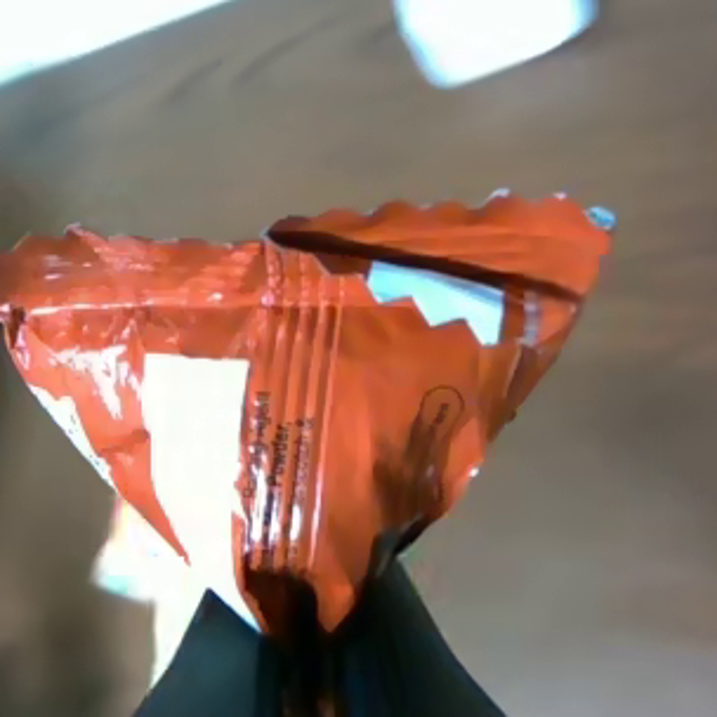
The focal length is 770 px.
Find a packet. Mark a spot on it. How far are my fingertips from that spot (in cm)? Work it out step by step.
Where the fingertips would meet: pixel (288, 579), depth ≈ 9.5 cm
Packet: pixel (284, 376), depth ≈ 7.4 cm
Ahead = object depth - fingertip depth = 7.4 - 9.5 = -2.1 cm
Right of the fingertips ≈ 0.0 cm
Down from the fingertips ≈ -2.7 cm
Total distance = sqrt(ahead^2 + right^2 + down^2) = sqrt((-2.1)^2 + 0.0^2 + (-2.7)^2) = 3.4 cm
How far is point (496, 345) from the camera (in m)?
0.076
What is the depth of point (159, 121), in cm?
65.4
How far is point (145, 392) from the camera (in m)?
0.076
